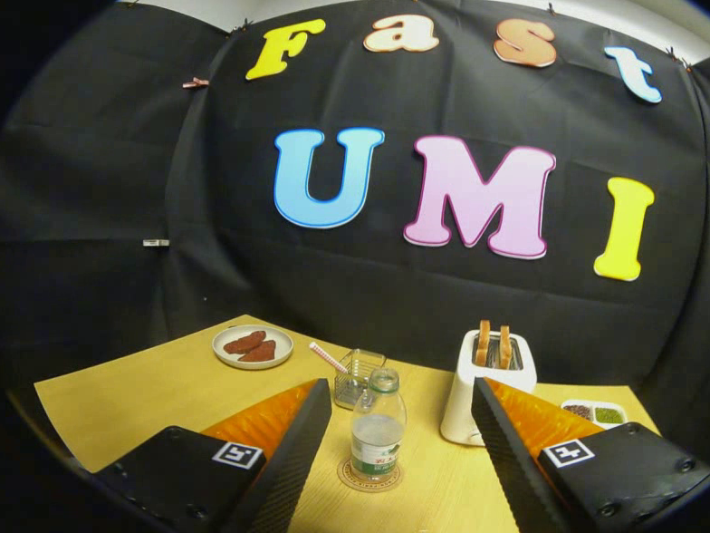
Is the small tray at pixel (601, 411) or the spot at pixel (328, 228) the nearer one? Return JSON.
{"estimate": "small tray at pixel (601, 411)"}

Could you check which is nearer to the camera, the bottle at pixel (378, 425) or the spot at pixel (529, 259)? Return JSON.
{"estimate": "bottle at pixel (378, 425)"}

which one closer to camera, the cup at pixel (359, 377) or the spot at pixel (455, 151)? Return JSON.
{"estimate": "cup at pixel (359, 377)"}

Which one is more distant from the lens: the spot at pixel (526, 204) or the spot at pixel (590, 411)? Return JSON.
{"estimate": "spot at pixel (526, 204)"}

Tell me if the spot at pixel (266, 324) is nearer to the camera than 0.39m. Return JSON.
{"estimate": false}

